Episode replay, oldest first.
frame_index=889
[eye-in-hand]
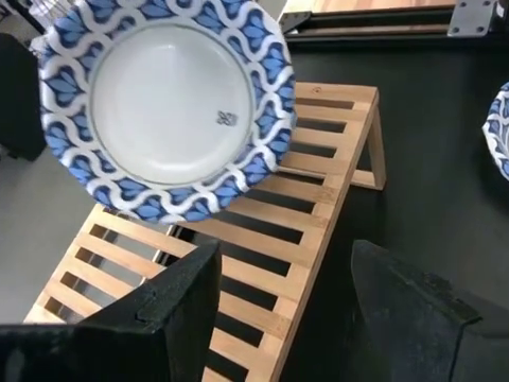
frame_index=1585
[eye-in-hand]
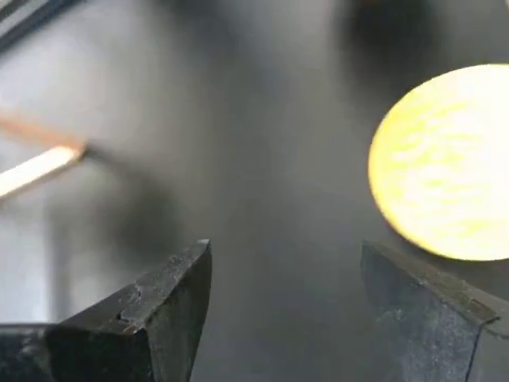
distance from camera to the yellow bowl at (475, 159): 24.7 cm
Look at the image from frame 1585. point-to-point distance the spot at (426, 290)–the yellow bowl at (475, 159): 21.9 cm
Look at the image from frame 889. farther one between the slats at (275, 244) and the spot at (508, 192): the spot at (508, 192)
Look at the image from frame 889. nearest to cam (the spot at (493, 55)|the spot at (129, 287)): the spot at (129, 287)
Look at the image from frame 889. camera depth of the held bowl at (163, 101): 28.6 cm
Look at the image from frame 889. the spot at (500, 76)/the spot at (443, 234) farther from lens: the spot at (500, 76)
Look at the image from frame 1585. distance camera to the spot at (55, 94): 48.6 cm
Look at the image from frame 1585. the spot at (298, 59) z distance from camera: 33.5 cm
